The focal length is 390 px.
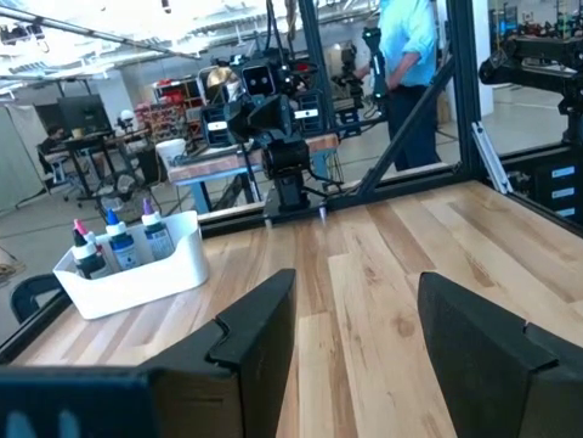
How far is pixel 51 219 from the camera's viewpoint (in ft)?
13.594

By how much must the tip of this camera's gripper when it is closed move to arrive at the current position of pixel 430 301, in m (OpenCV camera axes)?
(0.014, 0.000, -0.013)

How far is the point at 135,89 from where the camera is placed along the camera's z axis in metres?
4.217

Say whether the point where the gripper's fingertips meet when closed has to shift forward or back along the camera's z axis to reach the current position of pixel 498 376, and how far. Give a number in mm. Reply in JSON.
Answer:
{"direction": "back", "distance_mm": 42}

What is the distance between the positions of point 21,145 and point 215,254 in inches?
181.91

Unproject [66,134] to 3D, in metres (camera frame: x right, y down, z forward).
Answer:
(-2.289, -0.863, 4.248)

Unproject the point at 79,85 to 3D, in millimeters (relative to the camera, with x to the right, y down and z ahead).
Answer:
(-2155, -1362, 4243)

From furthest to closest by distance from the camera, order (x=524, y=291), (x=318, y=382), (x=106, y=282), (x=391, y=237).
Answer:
(x=391, y=237), (x=106, y=282), (x=524, y=291), (x=318, y=382)

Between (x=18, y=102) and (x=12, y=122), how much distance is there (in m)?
0.218

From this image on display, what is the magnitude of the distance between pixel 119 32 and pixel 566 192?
171.04 inches

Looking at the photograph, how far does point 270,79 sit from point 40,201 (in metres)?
4.894

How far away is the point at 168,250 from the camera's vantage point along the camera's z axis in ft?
2.183

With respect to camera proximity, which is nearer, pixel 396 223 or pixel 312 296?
pixel 312 296

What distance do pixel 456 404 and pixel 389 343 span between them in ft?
1.009

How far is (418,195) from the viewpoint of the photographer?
2.475 ft

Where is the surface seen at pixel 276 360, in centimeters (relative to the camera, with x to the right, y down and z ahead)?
(-0.3, 2.8, 7.9)

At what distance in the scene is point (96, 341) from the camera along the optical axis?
1.709ft

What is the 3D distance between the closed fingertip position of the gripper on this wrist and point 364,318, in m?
0.330

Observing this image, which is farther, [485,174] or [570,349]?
[485,174]

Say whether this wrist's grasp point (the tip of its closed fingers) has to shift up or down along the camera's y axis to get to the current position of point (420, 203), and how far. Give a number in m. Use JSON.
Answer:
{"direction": "up", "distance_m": 0.048}

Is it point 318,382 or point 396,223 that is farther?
point 396,223

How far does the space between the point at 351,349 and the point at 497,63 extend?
76.7 cm

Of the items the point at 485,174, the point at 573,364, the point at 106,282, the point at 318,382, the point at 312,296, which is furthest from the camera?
the point at 485,174

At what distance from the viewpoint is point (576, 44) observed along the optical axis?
69.5cm

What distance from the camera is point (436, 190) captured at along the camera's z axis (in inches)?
29.63

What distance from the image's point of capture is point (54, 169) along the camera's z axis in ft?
14.235

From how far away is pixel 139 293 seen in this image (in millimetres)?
566
